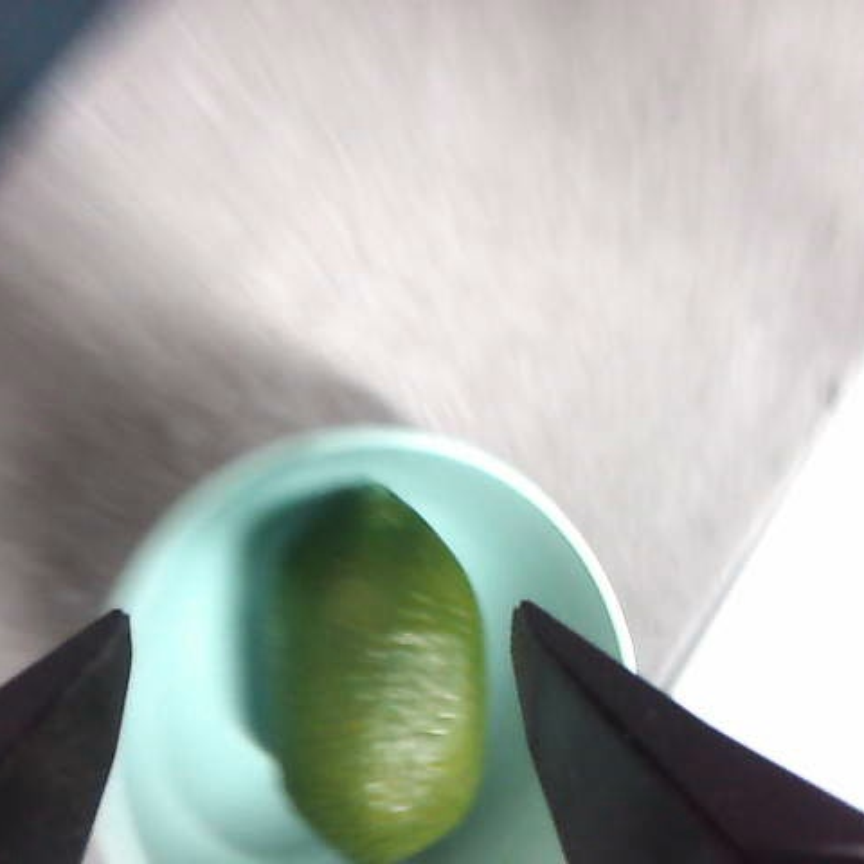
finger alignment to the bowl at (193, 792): left: 1.3 in / down: 3.3 in
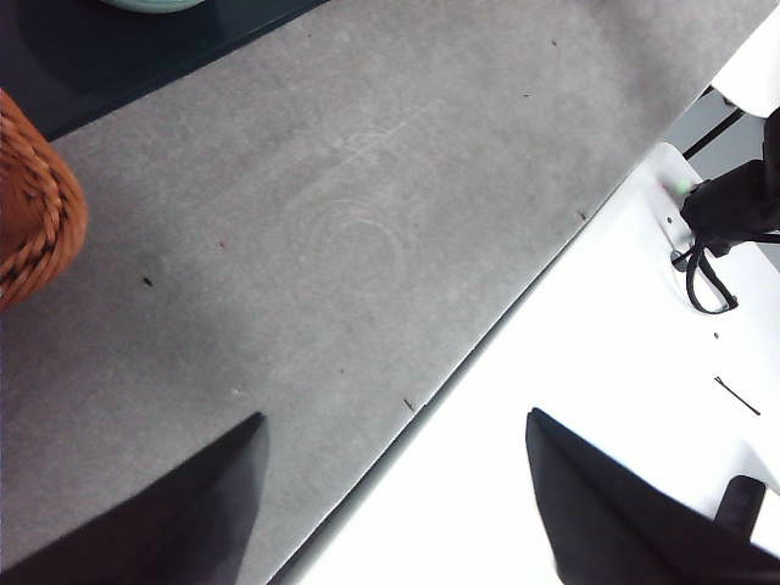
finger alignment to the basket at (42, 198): left: 5.5 in / up: 1.2 in
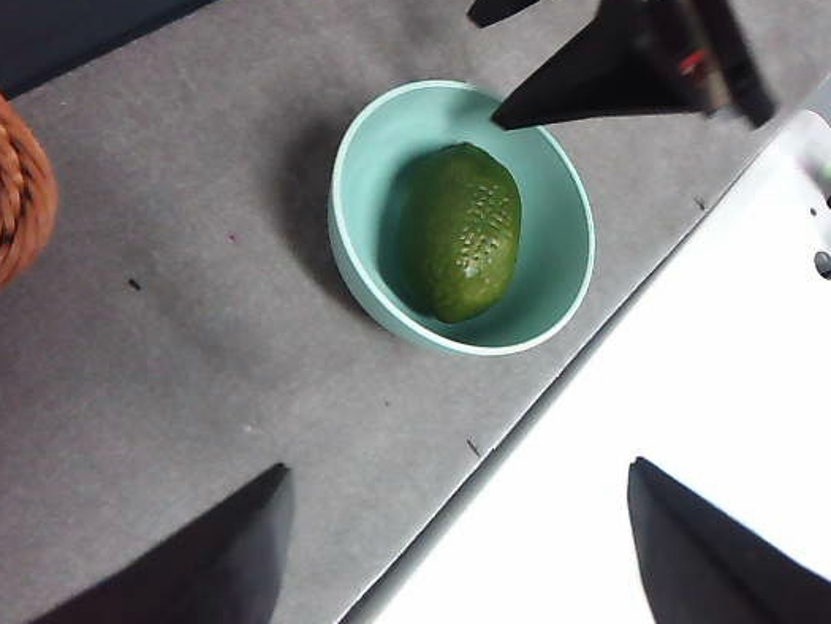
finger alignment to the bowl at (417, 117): left: 0.8 in / up: 1.5 in
